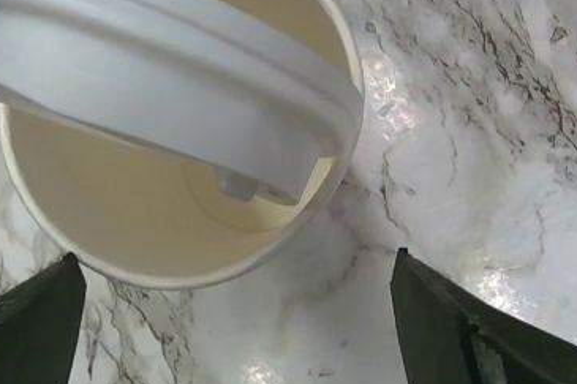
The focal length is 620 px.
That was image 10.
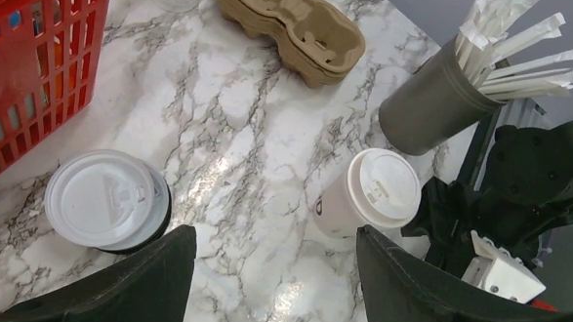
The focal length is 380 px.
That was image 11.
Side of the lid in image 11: left.
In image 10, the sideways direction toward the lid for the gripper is left.
